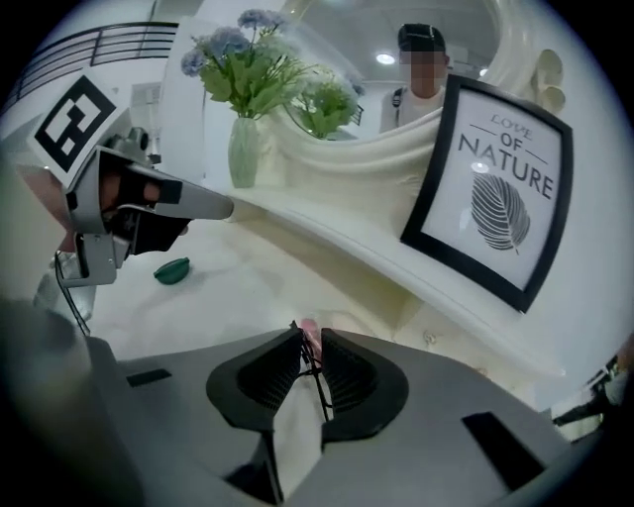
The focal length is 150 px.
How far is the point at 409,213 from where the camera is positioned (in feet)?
0.607

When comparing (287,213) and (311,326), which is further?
(287,213)

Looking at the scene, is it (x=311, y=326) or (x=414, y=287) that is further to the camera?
(x=311, y=326)

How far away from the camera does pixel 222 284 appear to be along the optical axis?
0.579 ft

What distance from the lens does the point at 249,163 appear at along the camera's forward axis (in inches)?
8.96

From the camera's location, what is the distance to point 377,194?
20.3 cm

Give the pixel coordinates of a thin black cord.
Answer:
(317,381)

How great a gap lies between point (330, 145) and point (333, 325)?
0.255m

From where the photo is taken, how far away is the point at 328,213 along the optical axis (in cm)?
18.9

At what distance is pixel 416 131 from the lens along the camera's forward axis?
128mm

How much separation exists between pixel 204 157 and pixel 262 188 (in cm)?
87.2

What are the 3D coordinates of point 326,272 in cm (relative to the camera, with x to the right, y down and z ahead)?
(1.6, 2.8, 22.8)

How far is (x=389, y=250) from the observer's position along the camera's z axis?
0.417 feet

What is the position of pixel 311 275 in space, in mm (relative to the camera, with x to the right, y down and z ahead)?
(-7, 31, 218)

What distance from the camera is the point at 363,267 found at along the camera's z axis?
248mm

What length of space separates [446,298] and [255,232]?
32.2cm

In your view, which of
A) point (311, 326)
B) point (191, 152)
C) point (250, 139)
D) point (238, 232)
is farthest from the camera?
point (191, 152)

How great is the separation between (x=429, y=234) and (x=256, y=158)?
11.33 inches
